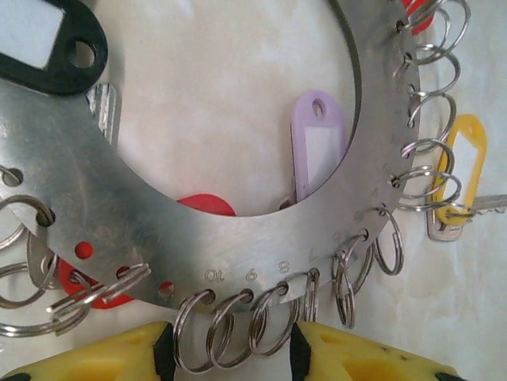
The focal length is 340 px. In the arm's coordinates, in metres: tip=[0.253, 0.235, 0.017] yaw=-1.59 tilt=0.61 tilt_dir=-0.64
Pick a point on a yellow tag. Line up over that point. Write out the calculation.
Yellow tag: at (467, 140)
Going straight down, the gripper lands at: (224, 330)
Gap right in the picture ≈ 0.109 m
Gap up in the picture ≈ 0.066 m
Picture right, in the arm's axes = (cos(yaw), sin(yaw)) = (cos(-1.59), sin(-1.59)) = (-0.019, -1.000)
Picture up, in the arm's axes = (-sin(yaw), cos(yaw)) = (1.000, -0.019)
Move = gap right · picture right + gap up · picture up = 0.109 · (-0.019, -1.000) + 0.066 · (1.000, -0.019) = (0.064, -0.110) m
Target = tip + move = (0.253, 0.235) + (0.064, -0.110) = (0.317, 0.125) m
Length of the move = √(0.064² + (-0.110)²) = 0.127 m
Lined up to begin with (within 0.02 m)? 0.127 ≥ 0.02, so no
